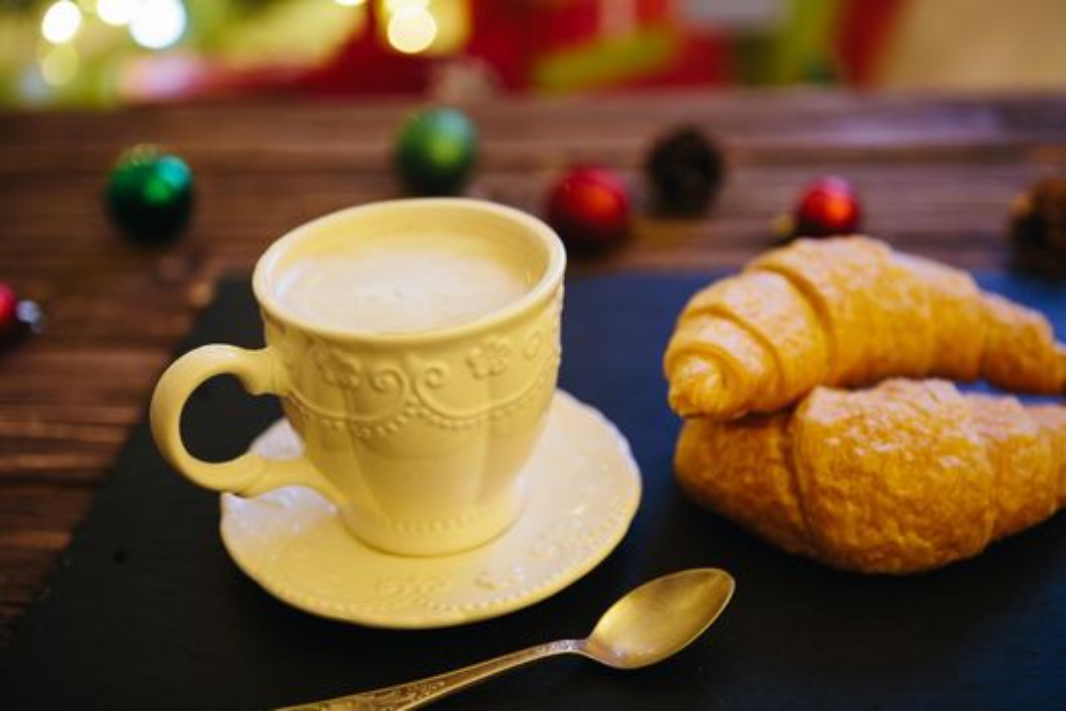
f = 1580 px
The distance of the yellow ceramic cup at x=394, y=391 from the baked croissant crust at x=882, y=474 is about 15 cm.
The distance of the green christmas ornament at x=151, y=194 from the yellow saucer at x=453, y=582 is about 32 cm.
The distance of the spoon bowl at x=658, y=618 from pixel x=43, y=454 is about 24 cm.
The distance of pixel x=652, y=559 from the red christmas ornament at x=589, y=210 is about 25 cm.
